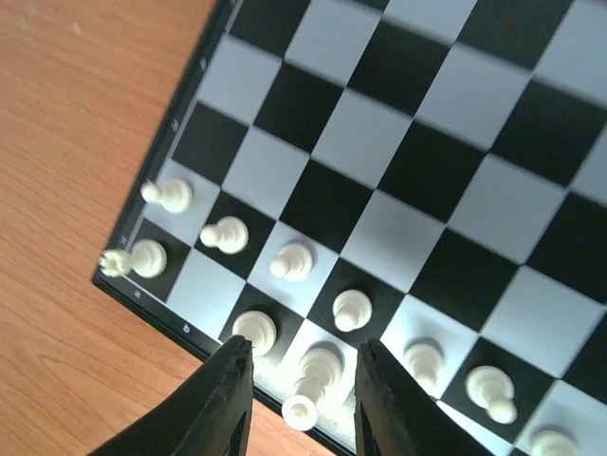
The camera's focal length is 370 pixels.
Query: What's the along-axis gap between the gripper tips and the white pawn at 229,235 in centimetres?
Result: 7.0 cm
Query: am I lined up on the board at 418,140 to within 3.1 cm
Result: No
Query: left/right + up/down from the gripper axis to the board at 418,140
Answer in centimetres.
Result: Right: 4.4 cm, up: 3.5 cm
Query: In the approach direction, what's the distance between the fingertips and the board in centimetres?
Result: 8.0 cm
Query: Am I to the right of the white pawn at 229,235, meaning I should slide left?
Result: Yes
